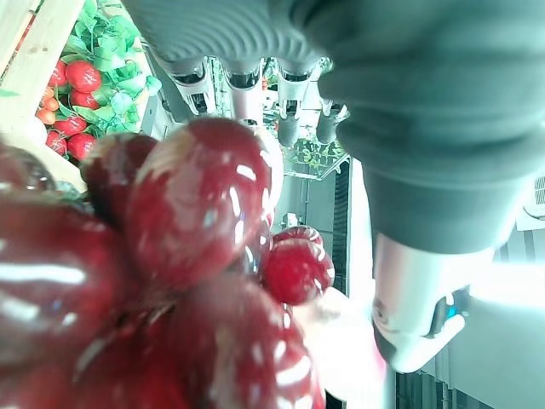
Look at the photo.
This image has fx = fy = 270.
What is the distance between the camera and the spot at <504, 231>, in meters? Just the number.
0.079
Depth to the spot at <421, 216>, please. I need it in meters. Just the number.
0.079
The spot at <375, 101> from the spot at <421, 216>, distance, in meters? Just the number.
0.036
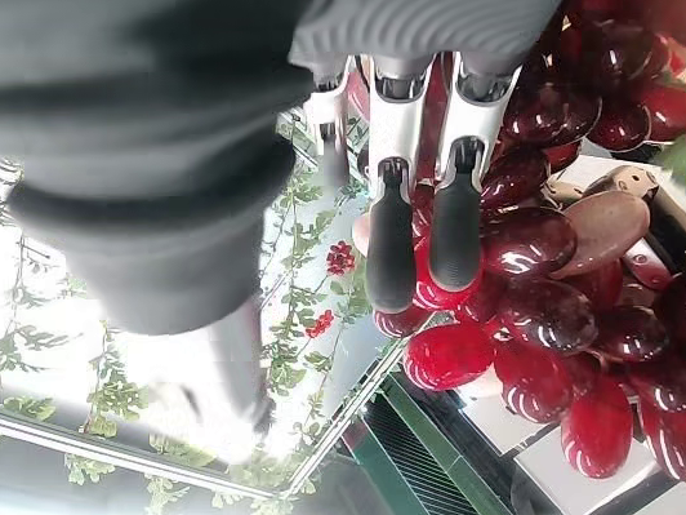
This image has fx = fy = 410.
What is the distance between the camera and the spot at <317, 96>, in meters? Just the number.
0.141
Depth to the spot at <48, 200>, please. I need it in meters. Just the number.
0.062
The spot at <48, 200> from the spot at <675, 97>, distance, in meters? Just the number.
0.172
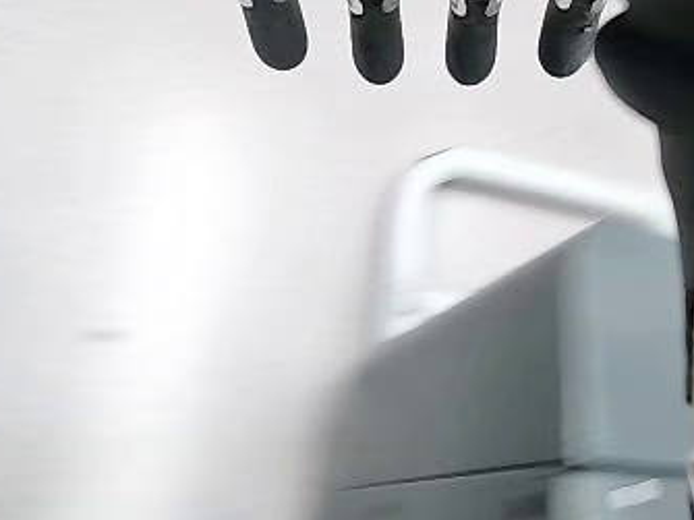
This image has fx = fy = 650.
What is the distance between the camera and the spot at <469, 32>, in meters? Just the number.
0.166
Depth to the spot at <593, 13>, please. I need it in meters. Just the number.
0.146
The spot at <483, 34> from the spot at <469, 32>, distance, in meters? Just the number.
0.004
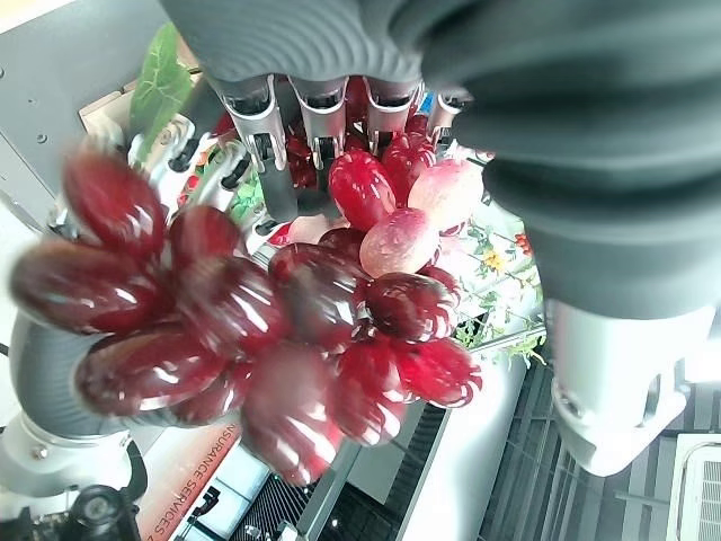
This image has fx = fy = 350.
What is the distance between the camera and the spot at <25, 425>, in meters? Just the number.
0.212
Depth to the spot at <681, 372>, please. I need it in meters. Just the number.
0.129
The spot at <681, 372> from the spot at <573, 399>, distance, in meters? Just the number.
0.044
